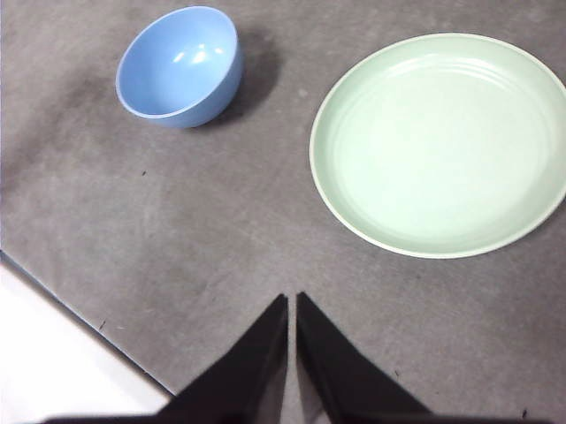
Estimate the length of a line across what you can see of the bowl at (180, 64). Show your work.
Real size: about 13.1 cm
Opposite edges: (118, 67), (243, 67)
Apparent size = 243 - 118 = 125 px
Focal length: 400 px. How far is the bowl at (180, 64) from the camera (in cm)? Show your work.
Depth = focal length * real size / apparent size = 400 * 13.1 / 125 = 41.9 cm
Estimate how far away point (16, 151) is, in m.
0.502
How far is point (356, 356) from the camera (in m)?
0.084
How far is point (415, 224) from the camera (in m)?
0.315
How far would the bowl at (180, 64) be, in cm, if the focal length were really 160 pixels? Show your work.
Depth = focal length * real size / apparent size = 160 * 13.1 / 125 = 16.8 cm
